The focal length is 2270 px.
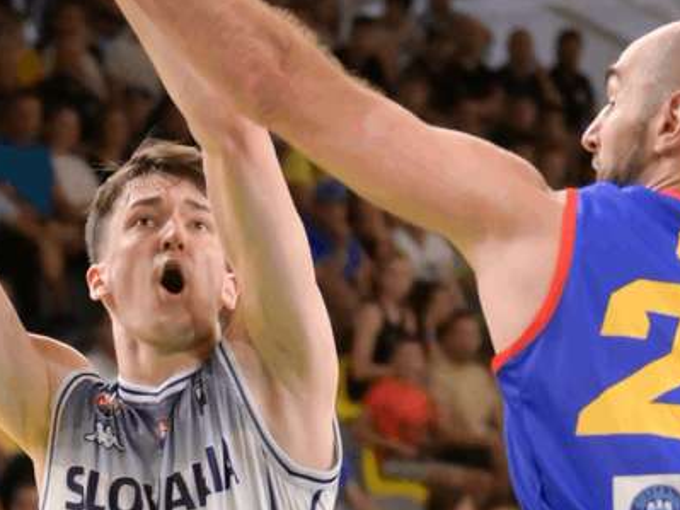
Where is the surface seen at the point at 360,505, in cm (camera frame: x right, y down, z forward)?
(10, 117, 1057)

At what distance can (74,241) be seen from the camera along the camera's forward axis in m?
11.4

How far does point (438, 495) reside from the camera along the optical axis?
34.0 feet

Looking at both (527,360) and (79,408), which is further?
(79,408)

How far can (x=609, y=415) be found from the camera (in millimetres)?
2870

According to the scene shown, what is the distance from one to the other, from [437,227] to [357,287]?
29.8ft

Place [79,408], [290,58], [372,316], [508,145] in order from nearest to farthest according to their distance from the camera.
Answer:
[290,58] → [79,408] → [372,316] → [508,145]

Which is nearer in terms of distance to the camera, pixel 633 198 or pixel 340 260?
pixel 633 198

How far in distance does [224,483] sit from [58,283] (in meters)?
7.65

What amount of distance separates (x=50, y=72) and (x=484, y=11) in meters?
5.94

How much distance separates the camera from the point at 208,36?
2840 millimetres

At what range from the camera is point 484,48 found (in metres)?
15.8

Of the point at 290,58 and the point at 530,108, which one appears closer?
the point at 290,58

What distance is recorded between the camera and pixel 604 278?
9.49 ft

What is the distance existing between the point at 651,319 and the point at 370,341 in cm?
852

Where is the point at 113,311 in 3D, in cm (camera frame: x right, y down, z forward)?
(-37, 9, 374)

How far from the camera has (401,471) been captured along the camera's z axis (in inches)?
434

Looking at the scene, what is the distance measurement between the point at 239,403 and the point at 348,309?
8.01m

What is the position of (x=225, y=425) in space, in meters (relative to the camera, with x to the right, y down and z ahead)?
(-0.18, 0.27, 3.61)

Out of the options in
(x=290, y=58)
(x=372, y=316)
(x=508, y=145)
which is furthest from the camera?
(x=508, y=145)

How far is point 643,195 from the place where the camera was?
2990mm

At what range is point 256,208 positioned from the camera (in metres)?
3.43

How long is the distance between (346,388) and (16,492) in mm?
2562
